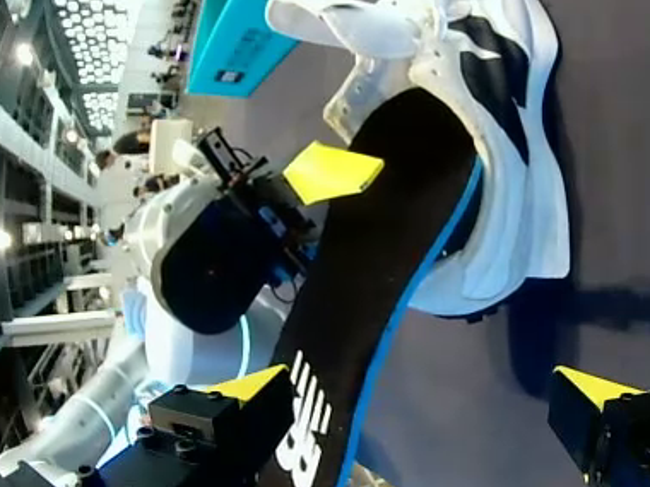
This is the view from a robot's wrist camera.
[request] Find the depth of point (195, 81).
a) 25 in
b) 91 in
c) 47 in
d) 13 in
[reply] a
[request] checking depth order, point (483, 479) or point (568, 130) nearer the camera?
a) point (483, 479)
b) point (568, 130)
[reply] b
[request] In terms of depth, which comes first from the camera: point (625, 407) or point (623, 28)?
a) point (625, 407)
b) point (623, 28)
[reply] a
